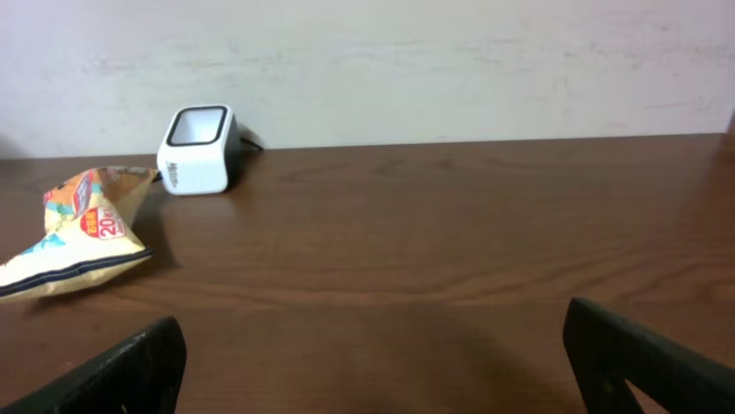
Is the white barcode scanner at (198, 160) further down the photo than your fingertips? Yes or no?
No.
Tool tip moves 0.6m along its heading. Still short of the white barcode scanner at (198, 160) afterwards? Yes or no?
no
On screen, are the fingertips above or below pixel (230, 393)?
In the shot, the fingertips are above pixel (230, 393).
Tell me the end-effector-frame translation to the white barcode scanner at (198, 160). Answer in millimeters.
Go 213mm to the left, 72mm down and 378mm forward.
